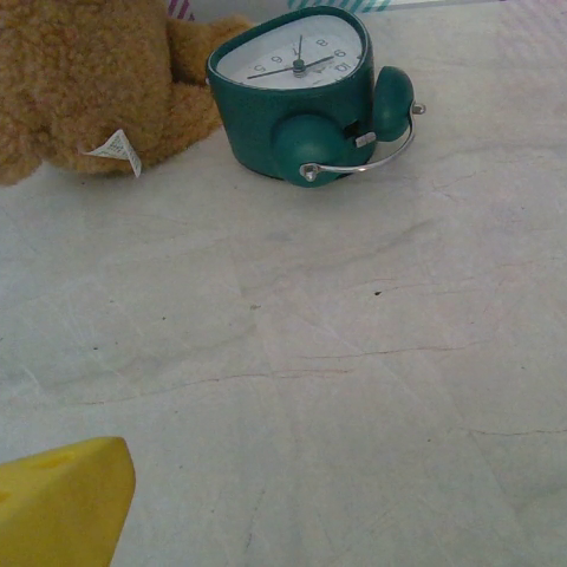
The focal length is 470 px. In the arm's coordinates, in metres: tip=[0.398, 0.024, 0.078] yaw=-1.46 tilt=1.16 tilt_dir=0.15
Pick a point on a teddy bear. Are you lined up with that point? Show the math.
Teddy bear: pixel (78, 71)
Where the gripper would land if lowered straight down: (384, 535)
Error right in the image ≈ -0.131 m
Error up in the image ≈ 0.186 m
Image right, in the arm's axes = (cos(yaw), sin(yaw)) = (cos(-1.46), sin(-1.46)) = (0.111, -0.994)
Image up, in the arm's axes = (-sin(yaw), cos(yaw)) = (0.994, 0.111)
Move = error right × image right + error up × image up = -0.131 × (0.111, -0.994) + 0.186 × (0.994, 0.111) = (0.170, 0.151) m
New position = tip + move = (0.398, 0.024) + (0.170, 0.151) = (0.568, 0.175) m
Distance to move = √(0.170² + 0.151²) = 0.227 m
Lined up (within 0.02 m)? 0.227 ≥ 0.02, so no
